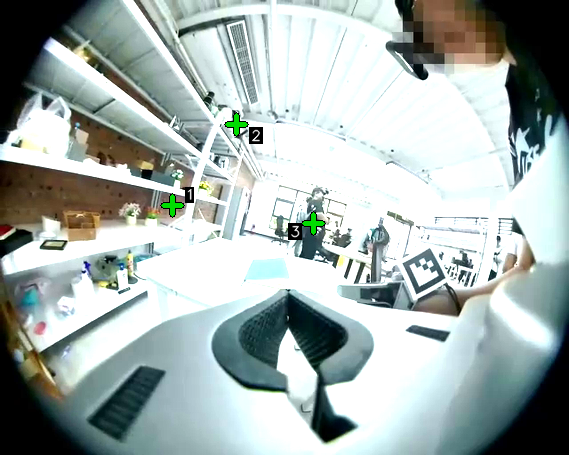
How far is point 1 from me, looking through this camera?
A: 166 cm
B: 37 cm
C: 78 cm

A

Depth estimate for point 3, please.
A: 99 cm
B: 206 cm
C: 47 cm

B

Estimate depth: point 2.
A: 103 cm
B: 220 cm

B

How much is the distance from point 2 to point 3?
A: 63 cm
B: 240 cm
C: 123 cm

B

